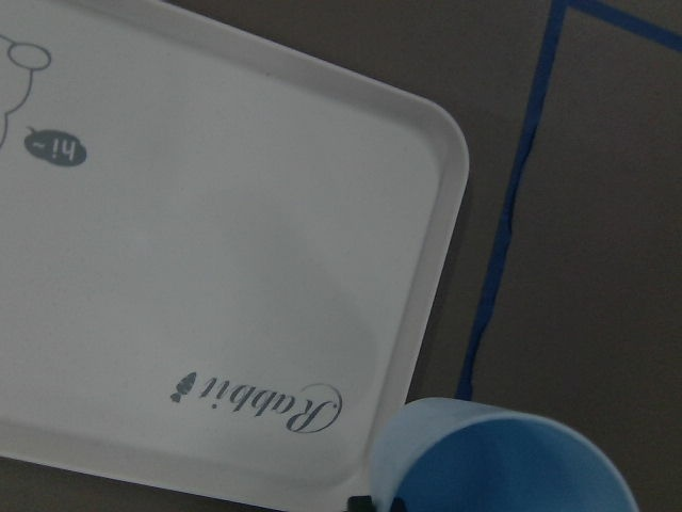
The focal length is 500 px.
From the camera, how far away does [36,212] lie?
23.9 centimetres

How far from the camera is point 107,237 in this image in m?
0.245

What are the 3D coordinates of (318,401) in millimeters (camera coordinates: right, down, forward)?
(-13, 76, 265)

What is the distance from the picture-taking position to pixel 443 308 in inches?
11.04

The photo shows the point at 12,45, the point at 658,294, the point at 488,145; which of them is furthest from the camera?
the point at 658,294

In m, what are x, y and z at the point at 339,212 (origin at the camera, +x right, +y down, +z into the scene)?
(-0.001, -0.025, 0.266)

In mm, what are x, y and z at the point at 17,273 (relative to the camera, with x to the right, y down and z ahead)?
(-156, 7, 237)

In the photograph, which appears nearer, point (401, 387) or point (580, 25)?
point (401, 387)

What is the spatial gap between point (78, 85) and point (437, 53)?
18.9cm

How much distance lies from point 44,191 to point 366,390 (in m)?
0.191

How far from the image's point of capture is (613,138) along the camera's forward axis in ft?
0.987

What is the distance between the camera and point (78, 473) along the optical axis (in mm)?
241

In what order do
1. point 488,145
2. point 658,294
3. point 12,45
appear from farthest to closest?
point 658,294 > point 488,145 > point 12,45

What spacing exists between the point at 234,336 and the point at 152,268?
54 millimetres

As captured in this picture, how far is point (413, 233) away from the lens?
27.5 centimetres

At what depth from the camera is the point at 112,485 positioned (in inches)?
9.60

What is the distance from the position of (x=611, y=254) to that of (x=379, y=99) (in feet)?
0.554

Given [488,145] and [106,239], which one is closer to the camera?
[106,239]

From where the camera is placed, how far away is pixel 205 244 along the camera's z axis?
0.254 meters

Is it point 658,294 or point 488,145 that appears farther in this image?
point 658,294

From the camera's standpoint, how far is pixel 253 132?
258 millimetres

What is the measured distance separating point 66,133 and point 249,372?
149 millimetres

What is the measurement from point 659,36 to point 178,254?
317 millimetres
